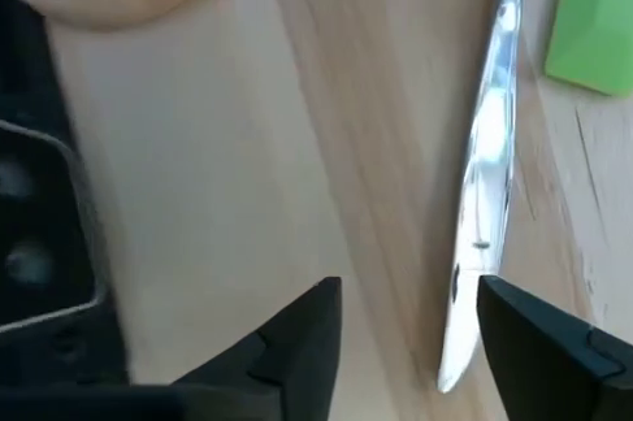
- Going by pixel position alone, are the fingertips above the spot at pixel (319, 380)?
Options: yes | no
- yes
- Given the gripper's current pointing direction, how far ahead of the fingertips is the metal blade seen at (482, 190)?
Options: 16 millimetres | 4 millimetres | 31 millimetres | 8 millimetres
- 31 millimetres
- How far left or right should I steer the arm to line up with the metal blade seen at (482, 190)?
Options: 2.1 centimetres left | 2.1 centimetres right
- 2.1 centimetres right
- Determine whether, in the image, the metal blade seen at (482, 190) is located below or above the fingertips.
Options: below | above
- above
